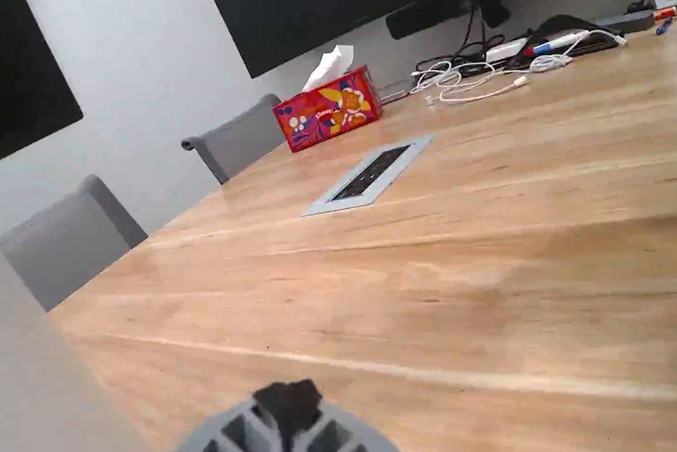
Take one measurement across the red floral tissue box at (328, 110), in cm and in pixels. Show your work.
Actual size: about 23.1 cm
Opposite edges: (282, 130), (373, 91)
Size in the image = sqrt((373 - 282)^2 + (130 - 91)^2) = 99 px
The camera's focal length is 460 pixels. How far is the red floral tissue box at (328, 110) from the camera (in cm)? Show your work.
Distance = focal length * actual size / size in the image = 460 * 23.1 / 99 = 107.3 cm
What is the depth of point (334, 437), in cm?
9.9
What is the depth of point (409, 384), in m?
0.273
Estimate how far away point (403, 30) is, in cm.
124.5
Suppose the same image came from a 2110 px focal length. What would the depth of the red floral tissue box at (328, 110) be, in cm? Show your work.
Distance = focal length * actual size / size in the image = 2110 * 23.1 / 99 = 492.3 cm
